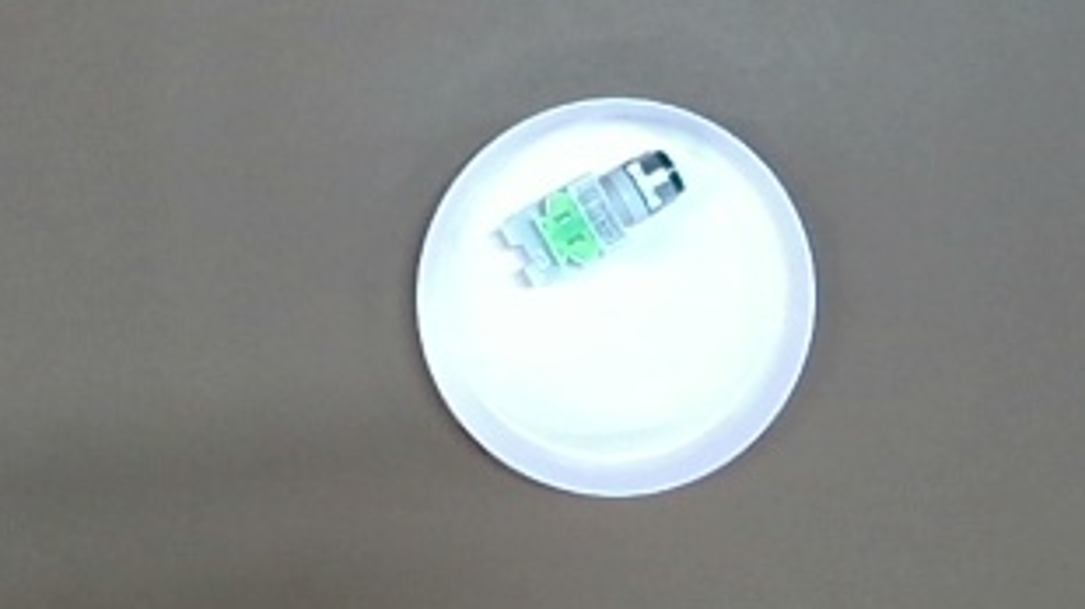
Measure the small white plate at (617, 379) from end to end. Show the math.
Real size ≈ 18.3 cm
Endpoints: (616, 99), (616, 495)
Apparent size = 495 − 99 = 396 px
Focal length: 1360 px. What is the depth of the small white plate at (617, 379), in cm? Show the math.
Depth = focal length × real size / apparent size = 1360 × 18.3 / 396 = 62.8 cm
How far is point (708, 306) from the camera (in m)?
0.638
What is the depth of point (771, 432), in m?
0.644
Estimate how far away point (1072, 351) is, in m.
0.644
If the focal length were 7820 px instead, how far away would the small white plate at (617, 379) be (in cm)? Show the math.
Depth = focal length × real size / apparent size = 7820 × 18.3 / 396 = 361.4 cm
